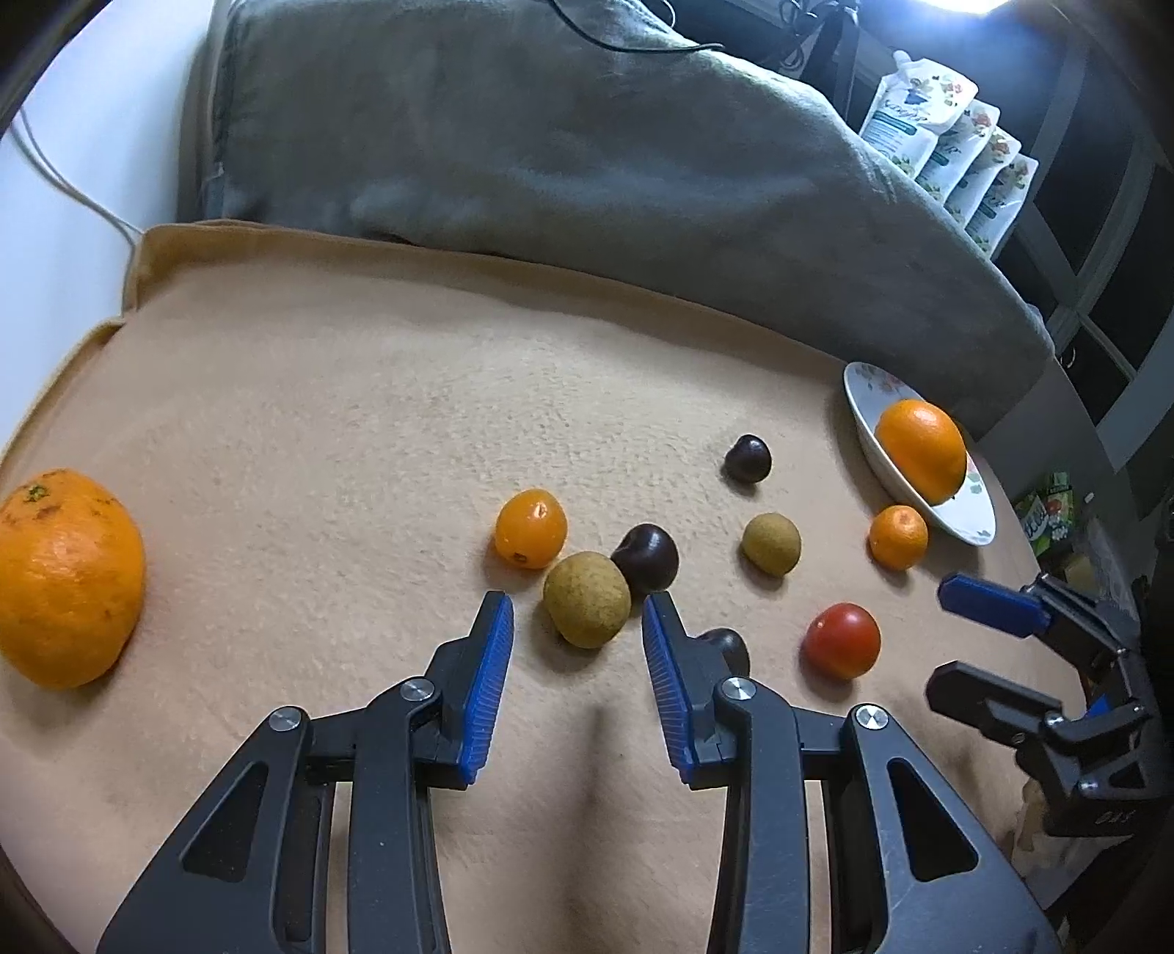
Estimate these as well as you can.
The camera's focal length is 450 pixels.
<question>Looking at this image, is the small orange fruit @ 532,521 too wide for a gripper whose fingers open to 40mm? Write 1 for yes and 0 for no.</question>
<answer>0</answer>
<question>camera-relative depth of the dark round fruit @ 646,555 versus the large orange @ 919,435: farther or closer?</question>
<answer>Closer</answer>
<question>Where the small orange fruit @ 532,521 currently is, that's where the dark round fruit @ 646,555 should go; what's the move in the camera's left/right, up/down and forward/back directions?</question>
<answer>38mm left, 12mm up and 5mm back</answer>
<question>The large orange @ 919,435 doesn't move. Which way, right or left, does the dark round fruit @ 646,555 need to travel in the image to reach it?</question>
<answer>Right</answer>
